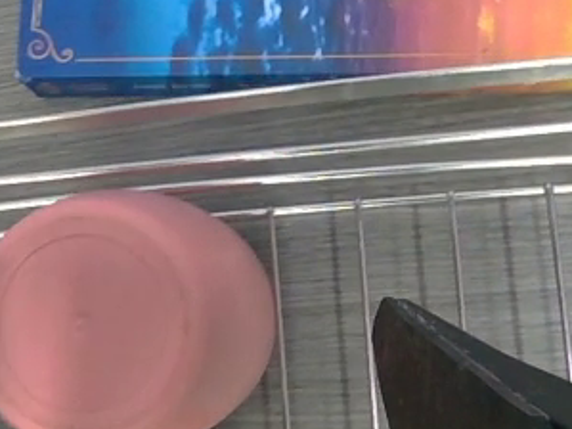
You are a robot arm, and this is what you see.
Determine whether the spot at pixel (534, 169) is positioned farther from the camera than the spot at pixel (14, 292). (yes/no)
=> yes
What's the depth to the spot at pixel (54, 391)? Answer in a sentence.
=> The z-distance from the camera to the spot at pixel (54, 391) is 5.8 in.
In this image, is the spot at pixel (184, 290) over 8.8 in away from the camera? (yes/no)
=> no
Tell me the distance from the viewpoint to the spot at pixel (500, 39). Answer in a sentence.
=> Measured from the camera, the spot at pixel (500, 39) is 10.2 in away.
From where this photo was taken, how far away is the spot at pixel (90, 297)? Answer in a sentence.
=> Relative to the camera, the spot at pixel (90, 297) sits at a depth of 5.9 in.
Please estimate how far the spot at pixel (184, 290) lies from the spot at pixel (90, 297). Answer in a sentence.
=> The real-world distance between the spot at pixel (184, 290) and the spot at pixel (90, 297) is approximately 0.8 in.
camera to the spot at pixel (551, 297) distance pls
Answer in a sentence.
=> The distance from the camera to the spot at pixel (551, 297) is 10.8 in.
